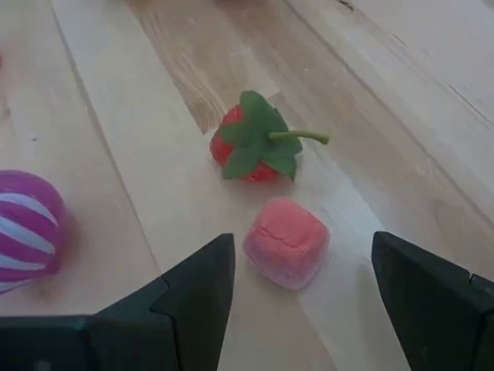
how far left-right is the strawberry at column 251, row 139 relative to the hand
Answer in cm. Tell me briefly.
Looks like 1.9 cm left.

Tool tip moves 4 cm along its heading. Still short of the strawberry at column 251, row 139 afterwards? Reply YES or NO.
NO

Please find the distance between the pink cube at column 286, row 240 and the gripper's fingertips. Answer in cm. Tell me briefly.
approx 0.7 cm

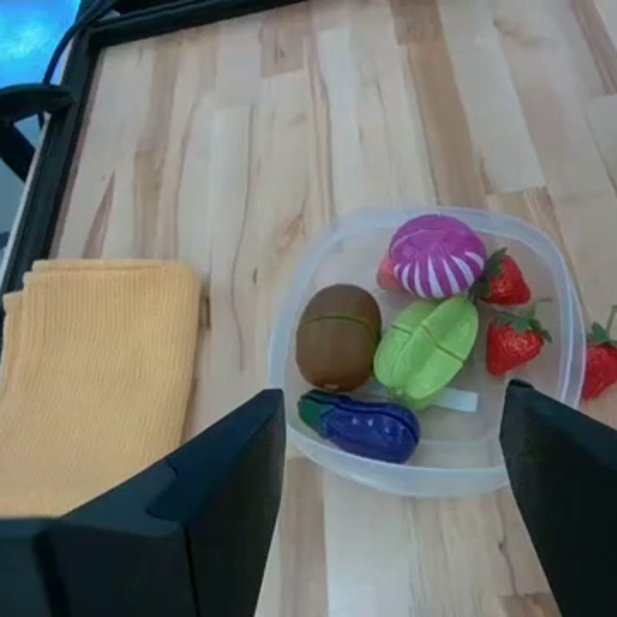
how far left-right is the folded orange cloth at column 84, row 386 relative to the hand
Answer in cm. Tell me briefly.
Looks like 17.7 cm left.

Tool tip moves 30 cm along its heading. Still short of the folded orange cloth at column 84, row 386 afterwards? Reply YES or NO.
NO

